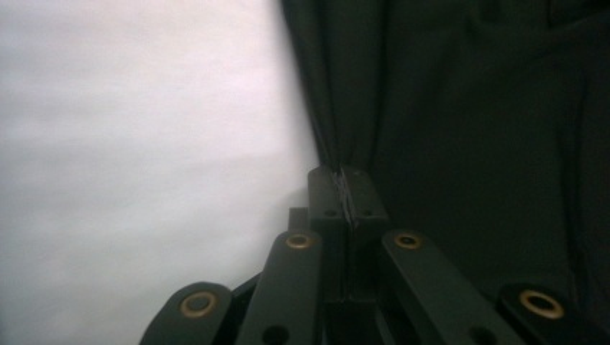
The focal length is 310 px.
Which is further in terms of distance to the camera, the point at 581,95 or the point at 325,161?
the point at 581,95

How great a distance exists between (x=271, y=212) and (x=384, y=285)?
0.050 m

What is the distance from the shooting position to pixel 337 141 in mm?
100

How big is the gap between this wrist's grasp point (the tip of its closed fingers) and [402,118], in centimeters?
3.6

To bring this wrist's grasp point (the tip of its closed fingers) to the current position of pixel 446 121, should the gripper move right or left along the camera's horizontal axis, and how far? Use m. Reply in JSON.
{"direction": "right", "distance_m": 0.048}

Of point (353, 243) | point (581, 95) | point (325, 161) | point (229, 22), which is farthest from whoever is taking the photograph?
point (581, 95)

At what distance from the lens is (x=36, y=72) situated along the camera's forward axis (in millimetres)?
98

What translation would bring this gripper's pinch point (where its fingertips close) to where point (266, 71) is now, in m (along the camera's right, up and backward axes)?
(-0.025, 0.045, -0.007)

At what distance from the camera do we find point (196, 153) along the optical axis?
10.7 centimetres

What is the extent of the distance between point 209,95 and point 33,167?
5.7 cm

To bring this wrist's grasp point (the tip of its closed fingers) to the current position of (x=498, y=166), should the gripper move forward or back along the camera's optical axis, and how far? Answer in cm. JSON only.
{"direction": "forward", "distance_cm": 2.9}

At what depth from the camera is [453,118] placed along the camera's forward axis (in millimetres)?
129

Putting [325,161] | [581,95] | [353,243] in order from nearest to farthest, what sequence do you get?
[353,243], [325,161], [581,95]

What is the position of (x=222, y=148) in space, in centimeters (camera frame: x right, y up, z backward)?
(-2.9, 0.8, -10.9)

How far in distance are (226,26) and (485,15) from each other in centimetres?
13.0

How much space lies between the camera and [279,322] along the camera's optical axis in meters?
0.048

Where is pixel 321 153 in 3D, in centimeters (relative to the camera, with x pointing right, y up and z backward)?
(0.6, 0.6, -9.7)

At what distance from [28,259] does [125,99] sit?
0.180ft

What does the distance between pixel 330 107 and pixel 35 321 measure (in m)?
0.105

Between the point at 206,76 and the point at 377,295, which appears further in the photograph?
the point at 206,76

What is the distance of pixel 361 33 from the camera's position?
11.0cm

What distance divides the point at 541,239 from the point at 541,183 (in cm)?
2.7

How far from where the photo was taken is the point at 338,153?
0.099 meters

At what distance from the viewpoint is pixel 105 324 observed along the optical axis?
9.0cm

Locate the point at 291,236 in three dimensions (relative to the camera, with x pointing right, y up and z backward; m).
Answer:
(-0.003, -0.014, -0.070)

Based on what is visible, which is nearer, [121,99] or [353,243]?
[353,243]

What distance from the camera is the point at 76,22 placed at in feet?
0.342
